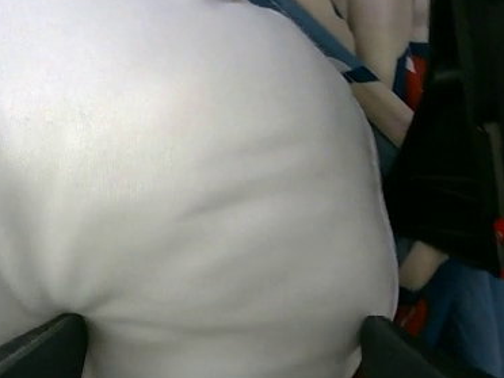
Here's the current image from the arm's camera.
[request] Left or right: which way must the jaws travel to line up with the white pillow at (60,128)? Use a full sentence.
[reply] The white pillow at (60,128) lies to the gripper's left.
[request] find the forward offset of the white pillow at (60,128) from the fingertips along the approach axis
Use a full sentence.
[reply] For the fingertips to be even with the white pillow at (60,128), the arm must advance 0.9 in.
